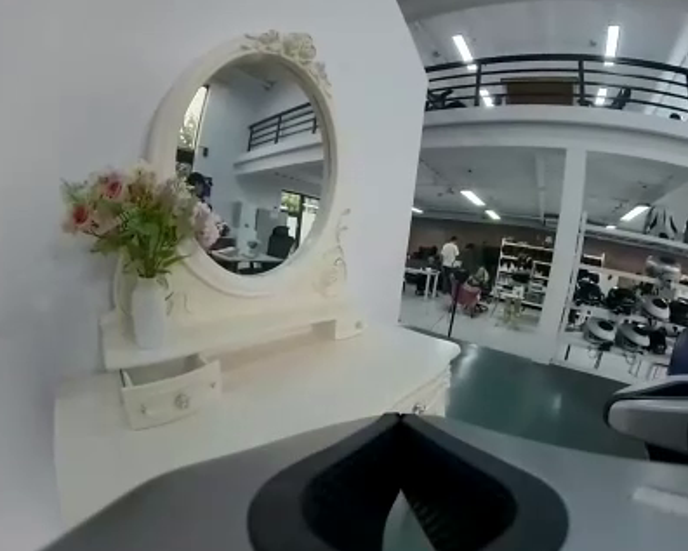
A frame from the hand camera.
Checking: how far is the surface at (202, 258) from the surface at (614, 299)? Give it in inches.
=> approx 138.5 in
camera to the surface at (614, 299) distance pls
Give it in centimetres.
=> Somewhere near 193.2 cm.
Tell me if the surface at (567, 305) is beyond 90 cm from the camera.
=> yes
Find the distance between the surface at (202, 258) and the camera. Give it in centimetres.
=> Roughly 55.8 cm.
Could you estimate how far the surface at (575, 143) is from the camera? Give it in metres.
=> Somewhere near 1.889 m.
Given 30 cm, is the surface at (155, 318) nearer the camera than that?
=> no
